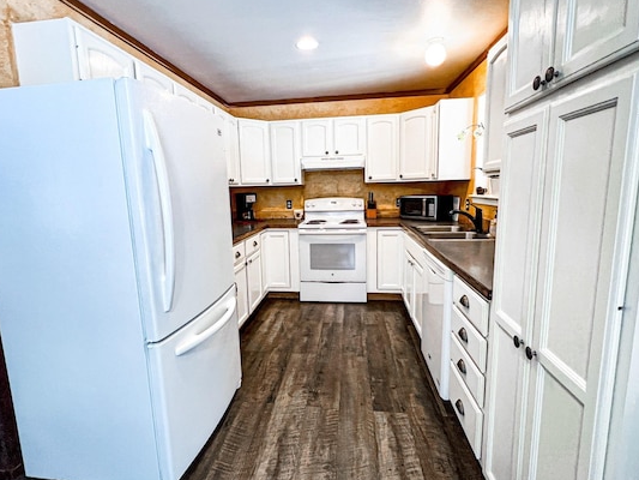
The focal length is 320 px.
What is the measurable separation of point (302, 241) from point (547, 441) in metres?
2.77

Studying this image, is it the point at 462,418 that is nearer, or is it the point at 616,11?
the point at 616,11

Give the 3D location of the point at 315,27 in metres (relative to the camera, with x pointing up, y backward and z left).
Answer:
(1.44, -2.17, 0.03)

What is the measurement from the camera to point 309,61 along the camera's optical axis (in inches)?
109

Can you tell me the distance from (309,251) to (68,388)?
2.44 meters

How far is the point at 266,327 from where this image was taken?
10.1 feet

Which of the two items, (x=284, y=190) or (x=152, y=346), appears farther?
(x=284, y=190)

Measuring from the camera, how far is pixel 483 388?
1391 mm

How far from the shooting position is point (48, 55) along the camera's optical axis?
148 cm

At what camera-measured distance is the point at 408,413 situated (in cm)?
190

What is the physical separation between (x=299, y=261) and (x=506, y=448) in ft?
8.67

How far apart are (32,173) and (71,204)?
20 centimetres

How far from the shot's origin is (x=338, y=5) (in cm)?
192

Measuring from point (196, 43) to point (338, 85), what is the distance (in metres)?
1.59

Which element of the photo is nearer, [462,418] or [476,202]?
[462,418]

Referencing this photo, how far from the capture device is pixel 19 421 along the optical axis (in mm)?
1416

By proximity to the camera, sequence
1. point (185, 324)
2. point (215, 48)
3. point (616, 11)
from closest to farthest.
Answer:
point (616, 11) → point (185, 324) → point (215, 48)

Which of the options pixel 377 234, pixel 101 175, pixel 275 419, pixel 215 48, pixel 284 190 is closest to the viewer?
pixel 101 175

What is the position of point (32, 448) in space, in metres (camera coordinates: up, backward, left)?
(-0.93, -1.43, 1.29)

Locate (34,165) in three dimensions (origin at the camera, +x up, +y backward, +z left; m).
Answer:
(0.29, -1.21, 1.10)

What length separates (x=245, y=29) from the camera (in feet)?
7.11

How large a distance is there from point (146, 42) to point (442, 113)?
258cm

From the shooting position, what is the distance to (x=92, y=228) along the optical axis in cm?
122
